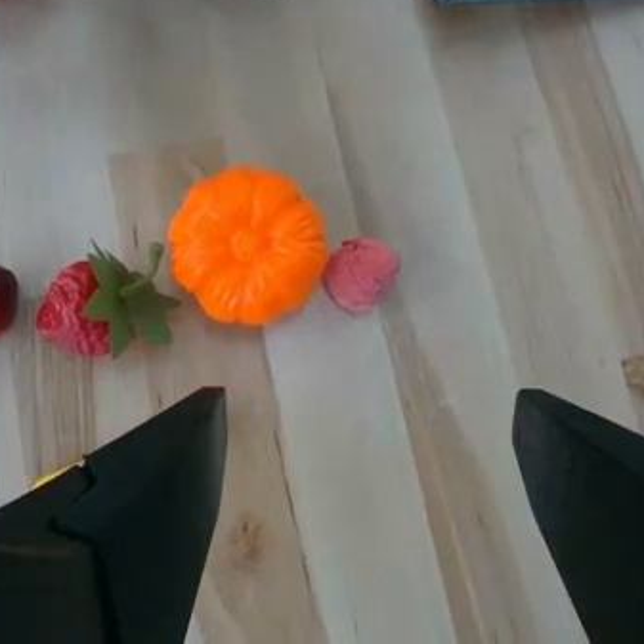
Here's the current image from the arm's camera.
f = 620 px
### Does the orange pumpkin sit farther than 2 in from the gripper's aim axis? (yes/no)
No.

### quick one: does the orange pumpkin move right or left to get to the red strawberry @ column 79, row 335?
Left.

